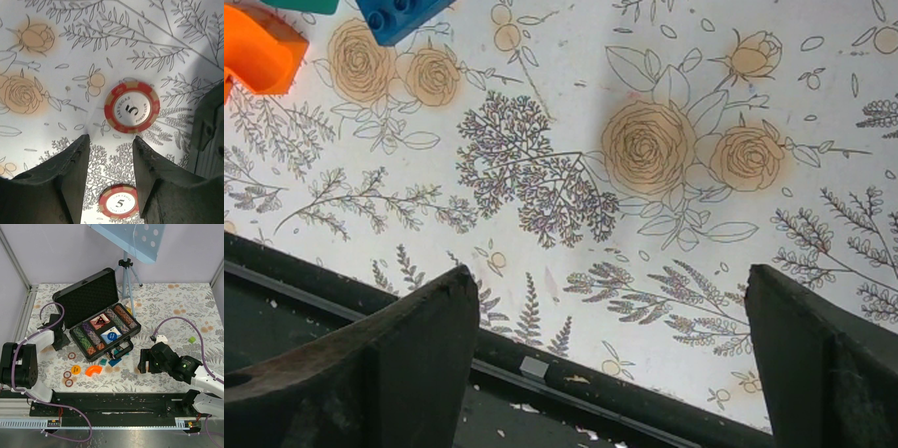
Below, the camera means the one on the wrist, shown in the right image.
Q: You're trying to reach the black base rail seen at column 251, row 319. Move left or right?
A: Left, as far as I can tell.
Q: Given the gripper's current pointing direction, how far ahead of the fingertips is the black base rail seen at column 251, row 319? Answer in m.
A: The black base rail seen at column 251, row 319: 0.080 m.
